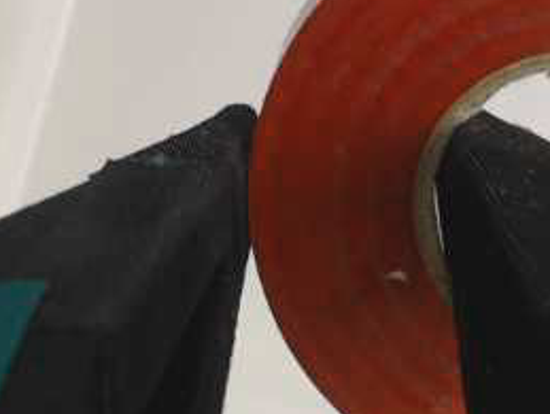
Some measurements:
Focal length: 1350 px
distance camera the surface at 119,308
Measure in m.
0.099 metres
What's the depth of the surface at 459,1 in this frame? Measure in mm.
140 millimetres
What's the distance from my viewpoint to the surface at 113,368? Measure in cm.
9.4 centimetres
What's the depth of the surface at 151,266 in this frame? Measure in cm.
10.7 centimetres
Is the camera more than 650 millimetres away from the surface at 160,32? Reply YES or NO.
NO
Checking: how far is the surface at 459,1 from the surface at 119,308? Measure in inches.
2.3 inches
